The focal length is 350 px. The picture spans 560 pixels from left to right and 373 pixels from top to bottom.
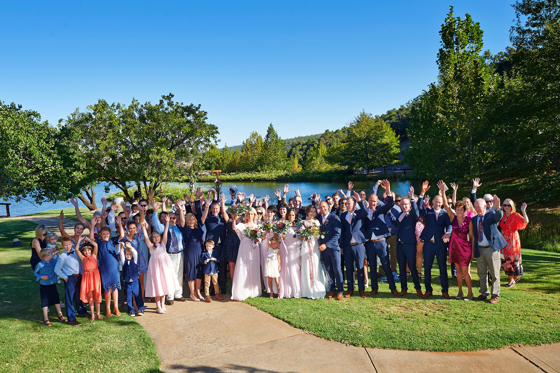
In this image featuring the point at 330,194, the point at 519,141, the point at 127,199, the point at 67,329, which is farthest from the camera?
the point at 330,194

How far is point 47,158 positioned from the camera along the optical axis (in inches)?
522

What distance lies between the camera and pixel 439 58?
21.5m

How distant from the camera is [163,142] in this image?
62.7ft

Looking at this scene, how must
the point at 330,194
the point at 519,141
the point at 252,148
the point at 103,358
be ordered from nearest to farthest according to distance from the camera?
1. the point at 103,358
2. the point at 519,141
3. the point at 330,194
4. the point at 252,148

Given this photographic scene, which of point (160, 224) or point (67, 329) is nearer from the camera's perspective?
point (67, 329)

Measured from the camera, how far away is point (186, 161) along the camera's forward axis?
20109 mm

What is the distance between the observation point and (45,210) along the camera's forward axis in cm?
3166

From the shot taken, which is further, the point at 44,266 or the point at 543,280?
the point at 543,280

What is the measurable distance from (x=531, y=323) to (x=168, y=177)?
54.9 ft

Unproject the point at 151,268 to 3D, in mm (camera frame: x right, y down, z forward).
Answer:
(-2538, 1619, 6844)

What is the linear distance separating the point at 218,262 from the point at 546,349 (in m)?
5.85

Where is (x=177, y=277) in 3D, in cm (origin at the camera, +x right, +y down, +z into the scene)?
(-218, 192, 733)

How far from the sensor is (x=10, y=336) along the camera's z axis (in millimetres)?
5609

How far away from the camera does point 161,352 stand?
5.15 m

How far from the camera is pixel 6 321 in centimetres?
624

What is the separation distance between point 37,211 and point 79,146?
20082 mm

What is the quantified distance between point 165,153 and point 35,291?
10959 millimetres

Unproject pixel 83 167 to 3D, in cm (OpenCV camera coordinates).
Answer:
(-845, -82, 1495)

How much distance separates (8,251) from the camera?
1230cm

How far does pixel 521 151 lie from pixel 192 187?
1815 centimetres

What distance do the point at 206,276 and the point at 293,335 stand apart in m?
2.64

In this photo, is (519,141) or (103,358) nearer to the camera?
(103,358)
